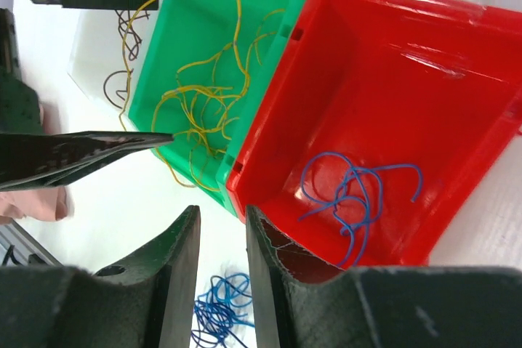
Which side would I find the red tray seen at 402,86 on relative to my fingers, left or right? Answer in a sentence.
To line up with the red tray seen at 402,86, the gripper must shift right.
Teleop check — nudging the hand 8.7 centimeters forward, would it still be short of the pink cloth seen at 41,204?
Yes.
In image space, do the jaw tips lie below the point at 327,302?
No.
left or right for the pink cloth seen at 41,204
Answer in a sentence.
Compared with the jaws, the pink cloth seen at 41,204 is off to the left.
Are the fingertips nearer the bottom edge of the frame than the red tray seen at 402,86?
Yes.
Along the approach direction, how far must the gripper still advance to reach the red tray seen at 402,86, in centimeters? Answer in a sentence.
The gripper's remaining advance to be level with the red tray seen at 402,86 is 10.4 centimeters.
